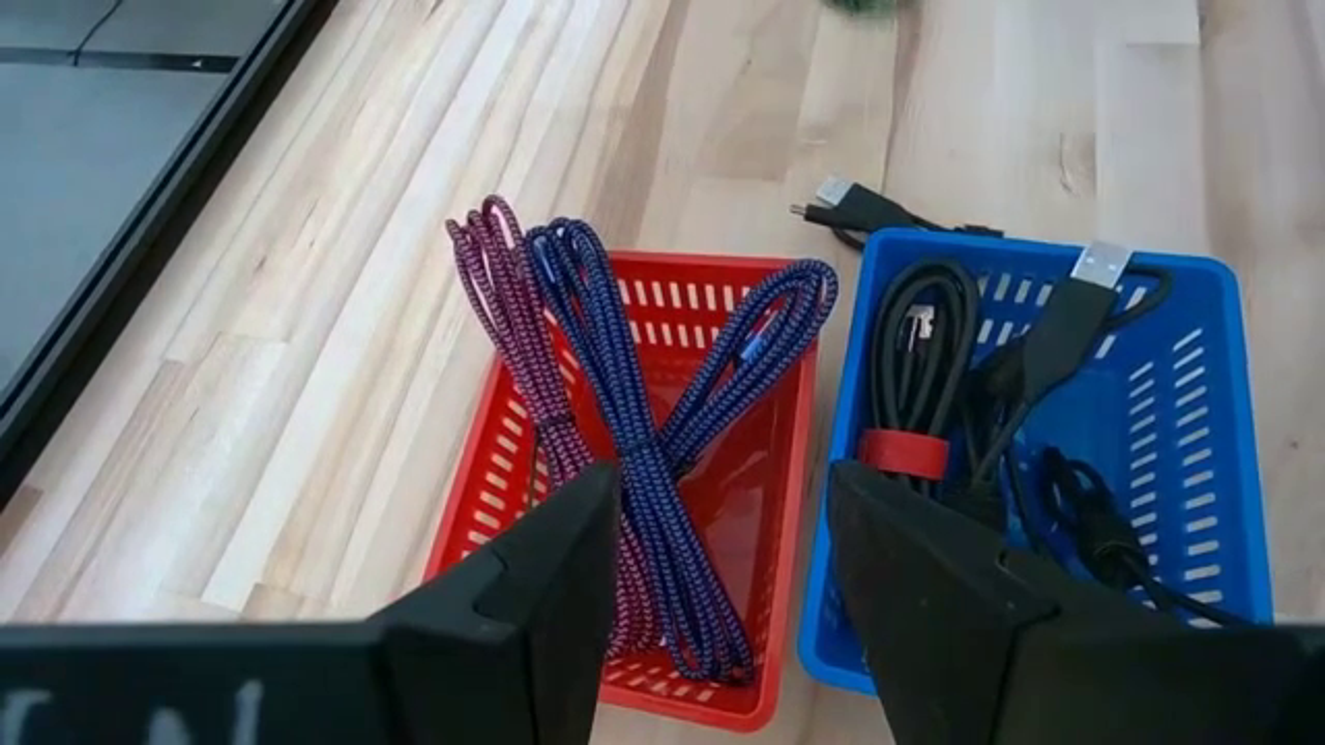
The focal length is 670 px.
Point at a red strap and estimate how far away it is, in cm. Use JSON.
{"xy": [899, 452], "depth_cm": 21.1}
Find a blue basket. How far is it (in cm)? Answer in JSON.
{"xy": [1147, 414], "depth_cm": 23.2}
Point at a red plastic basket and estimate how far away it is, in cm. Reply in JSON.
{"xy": [742, 489], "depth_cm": 26.2}
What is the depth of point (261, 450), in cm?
31.4
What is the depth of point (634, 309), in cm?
27.0
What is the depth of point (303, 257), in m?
0.366
